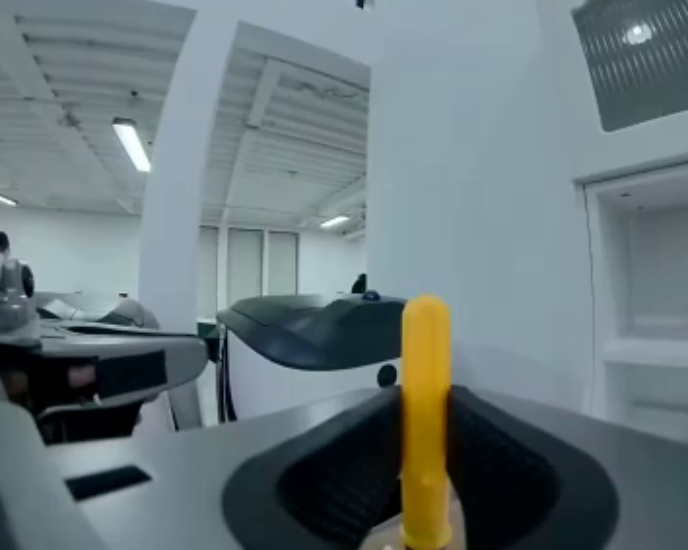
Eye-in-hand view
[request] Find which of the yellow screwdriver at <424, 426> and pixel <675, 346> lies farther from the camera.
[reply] pixel <675, 346>
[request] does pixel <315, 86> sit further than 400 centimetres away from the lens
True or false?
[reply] False.
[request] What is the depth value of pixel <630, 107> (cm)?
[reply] 22.9
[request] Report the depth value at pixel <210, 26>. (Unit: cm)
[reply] 116.2
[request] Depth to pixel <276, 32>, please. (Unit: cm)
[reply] 129.4
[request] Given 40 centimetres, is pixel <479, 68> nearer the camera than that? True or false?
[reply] False.
